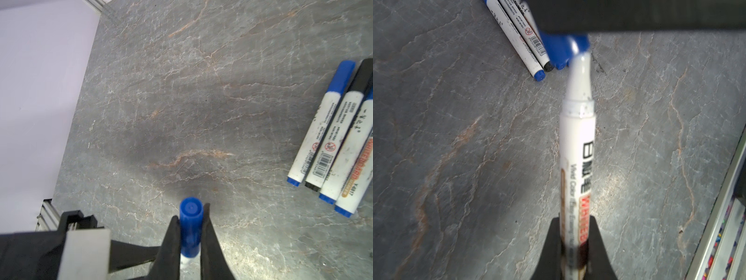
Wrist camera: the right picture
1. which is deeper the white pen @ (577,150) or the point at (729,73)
the point at (729,73)
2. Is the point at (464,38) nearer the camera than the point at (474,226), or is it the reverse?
the point at (474,226)
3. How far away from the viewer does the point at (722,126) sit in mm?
240 mm
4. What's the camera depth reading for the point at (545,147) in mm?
180 mm
